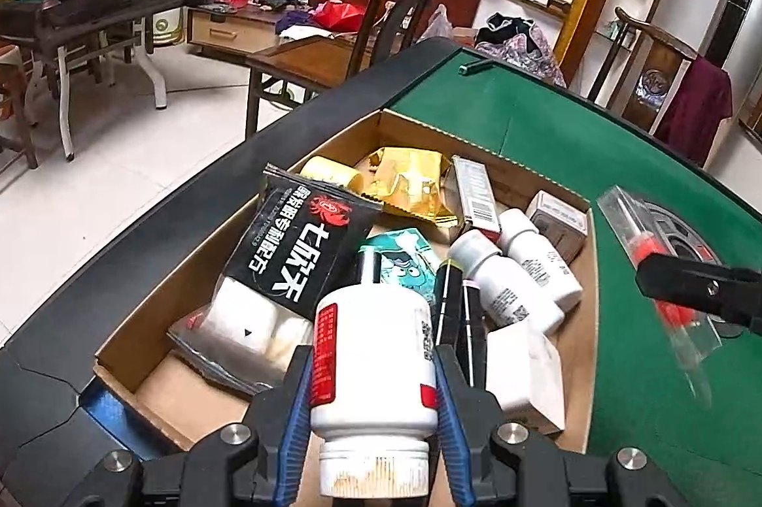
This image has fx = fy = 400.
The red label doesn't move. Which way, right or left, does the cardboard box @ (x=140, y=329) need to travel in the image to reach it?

Right

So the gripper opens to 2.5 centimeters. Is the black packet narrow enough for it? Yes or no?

No

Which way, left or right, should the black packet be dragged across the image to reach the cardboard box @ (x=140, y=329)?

Left

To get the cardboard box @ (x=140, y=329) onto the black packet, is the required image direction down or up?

Up

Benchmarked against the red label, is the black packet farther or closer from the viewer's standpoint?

Farther

